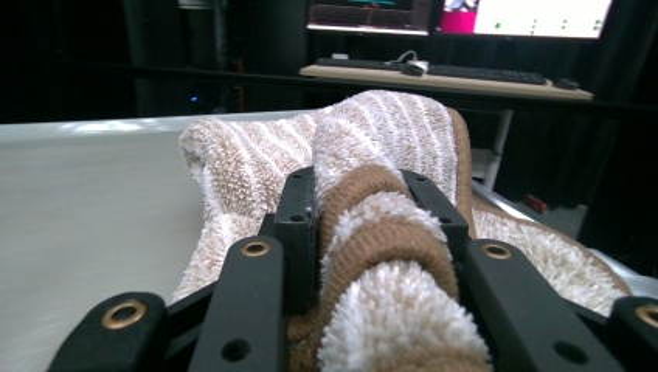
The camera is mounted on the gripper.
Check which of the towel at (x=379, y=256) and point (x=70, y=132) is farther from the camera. point (x=70, y=132)
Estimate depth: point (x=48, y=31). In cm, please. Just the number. 118.1
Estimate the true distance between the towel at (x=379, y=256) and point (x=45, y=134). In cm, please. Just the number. 29.6
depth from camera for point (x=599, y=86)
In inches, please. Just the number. 63.9
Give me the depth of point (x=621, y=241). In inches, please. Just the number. 40.8
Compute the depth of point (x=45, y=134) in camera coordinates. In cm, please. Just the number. 25.3
